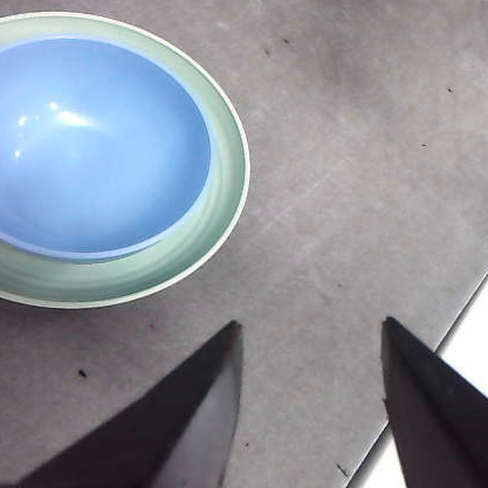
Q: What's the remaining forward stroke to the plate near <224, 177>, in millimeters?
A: 223
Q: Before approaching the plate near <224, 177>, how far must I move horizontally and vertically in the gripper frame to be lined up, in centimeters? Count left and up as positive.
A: (5.9, -3.1)
